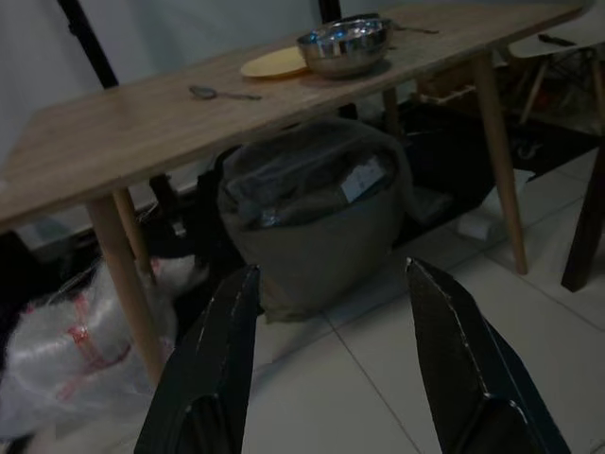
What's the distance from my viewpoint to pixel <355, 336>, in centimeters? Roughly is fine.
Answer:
around 104 centimeters
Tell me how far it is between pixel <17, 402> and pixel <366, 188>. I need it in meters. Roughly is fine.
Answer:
around 0.94 meters
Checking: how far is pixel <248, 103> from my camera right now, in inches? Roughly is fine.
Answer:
around 25 inches
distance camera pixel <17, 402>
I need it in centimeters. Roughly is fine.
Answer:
around 88 centimeters
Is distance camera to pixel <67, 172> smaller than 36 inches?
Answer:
yes
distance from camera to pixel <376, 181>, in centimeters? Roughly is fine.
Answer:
around 91 centimeters
